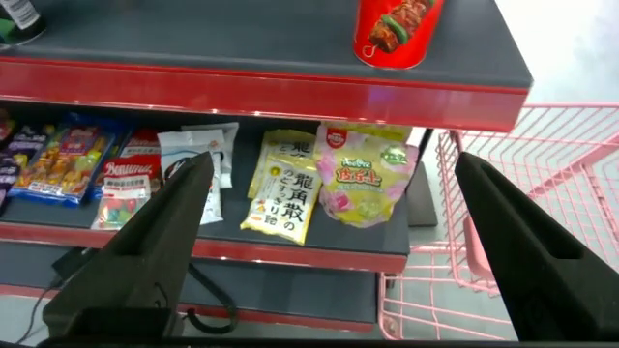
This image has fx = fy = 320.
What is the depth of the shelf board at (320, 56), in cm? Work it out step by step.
Actual size ~ 51.4 cm
Endpoints: (32, 42), (525, 66)
Size in pixels = sqrt((525 - 32)**2 + (66 - 42)**2) = 494 px
Depth = focal length * actual size / size in pixels = 320 * 51.4 / 494 = 33.3 cm
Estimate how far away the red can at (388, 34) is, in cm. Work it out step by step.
Actual size ~ 7.1 cm
Endpoints: (355, 34), (431, 34)
Size in pixels = 431 - 355 = 76 px
Depth = focal length * actual size / size in pixels = 320 * 7.1 / 76 = 29.9 cm
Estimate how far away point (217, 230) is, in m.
0.622
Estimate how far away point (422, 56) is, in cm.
31.2
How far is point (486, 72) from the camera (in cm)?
30.8
